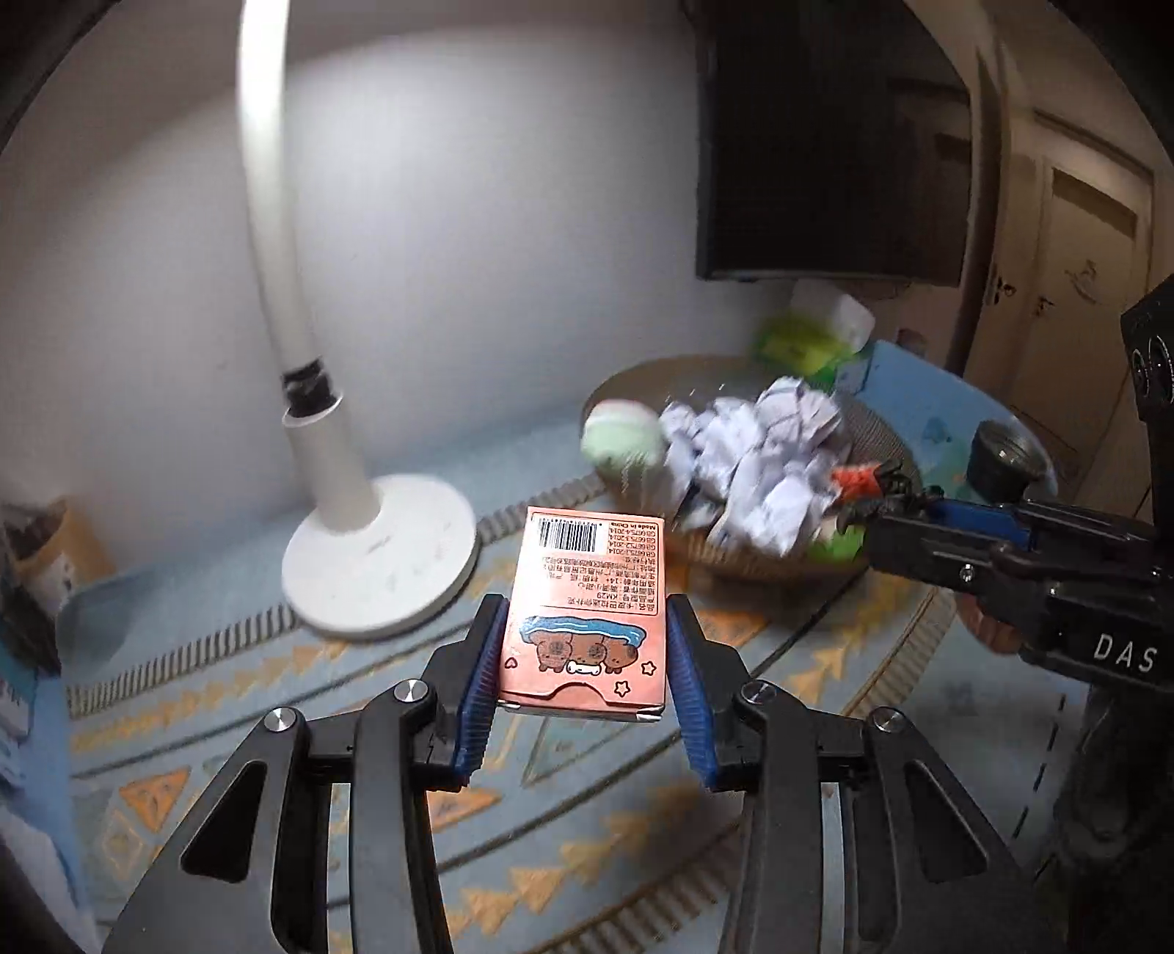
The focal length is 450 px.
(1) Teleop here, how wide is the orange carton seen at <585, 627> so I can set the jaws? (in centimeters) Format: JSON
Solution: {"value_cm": 3.7}
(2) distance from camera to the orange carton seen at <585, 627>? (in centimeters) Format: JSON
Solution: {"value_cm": 10.3}
